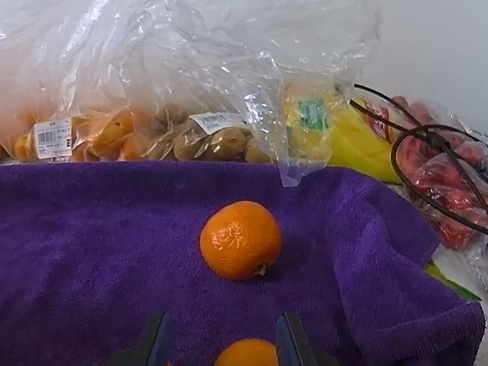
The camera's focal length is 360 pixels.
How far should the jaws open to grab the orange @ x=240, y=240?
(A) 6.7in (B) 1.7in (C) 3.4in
B
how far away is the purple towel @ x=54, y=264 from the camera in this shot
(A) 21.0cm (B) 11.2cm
A
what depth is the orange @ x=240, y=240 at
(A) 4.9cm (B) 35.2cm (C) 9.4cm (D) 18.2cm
D
